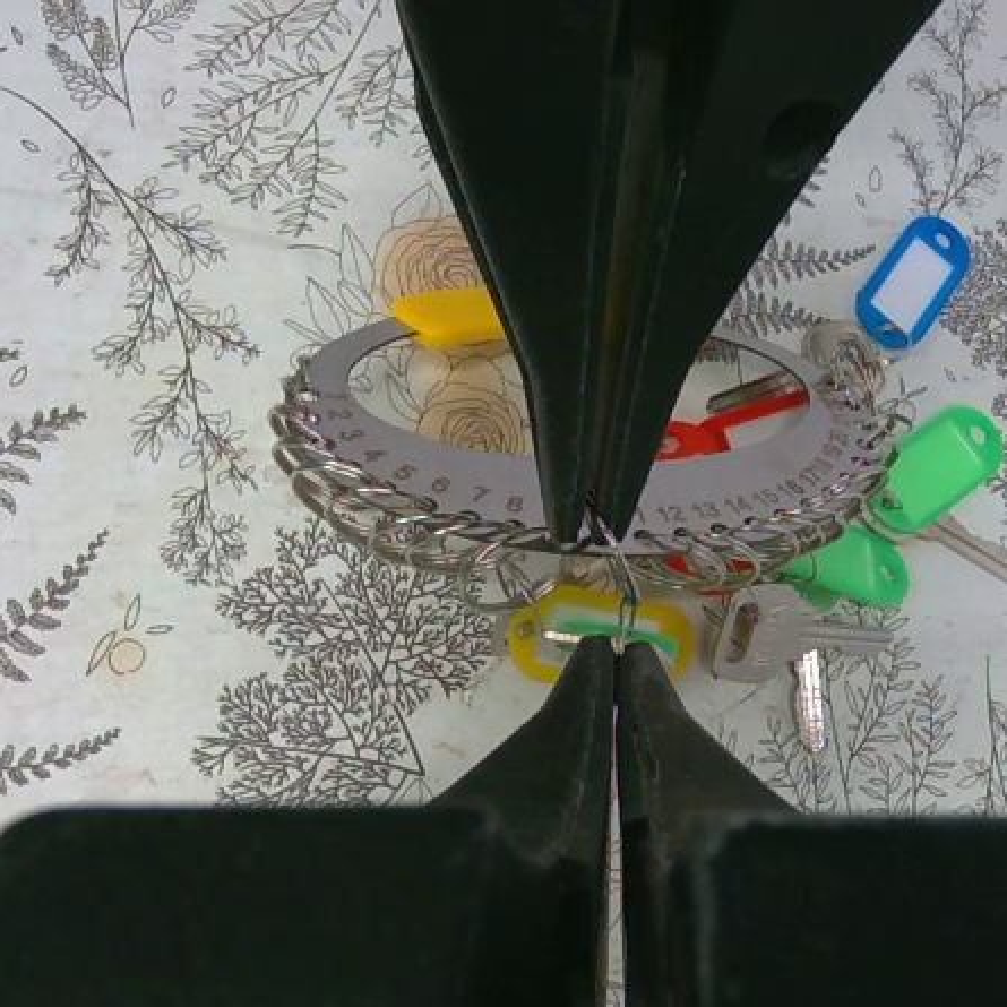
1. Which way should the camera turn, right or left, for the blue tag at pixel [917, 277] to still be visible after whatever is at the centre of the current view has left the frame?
right
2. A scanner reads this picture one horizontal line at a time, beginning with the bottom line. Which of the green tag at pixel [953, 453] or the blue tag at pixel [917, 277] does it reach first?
the green tag
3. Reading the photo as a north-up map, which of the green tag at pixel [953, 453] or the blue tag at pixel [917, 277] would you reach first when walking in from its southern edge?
the green tag
